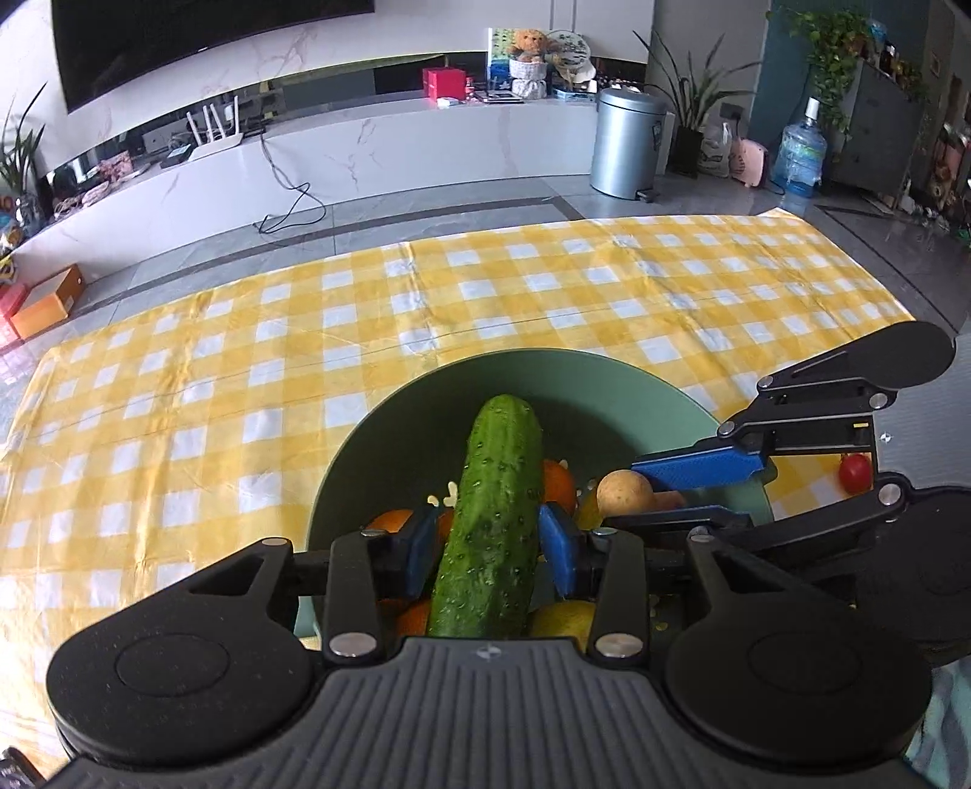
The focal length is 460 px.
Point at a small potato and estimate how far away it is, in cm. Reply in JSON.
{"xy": [625, 491], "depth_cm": 16.9}
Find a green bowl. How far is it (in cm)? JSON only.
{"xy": [605, 412], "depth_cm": 24.3}
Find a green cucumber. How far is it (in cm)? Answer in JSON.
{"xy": [483, 584], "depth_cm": 15.8}
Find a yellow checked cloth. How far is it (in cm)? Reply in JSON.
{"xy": [173, 436], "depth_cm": 28.8}
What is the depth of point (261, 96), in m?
1.240
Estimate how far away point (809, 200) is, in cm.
186.1
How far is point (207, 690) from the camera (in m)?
0.043
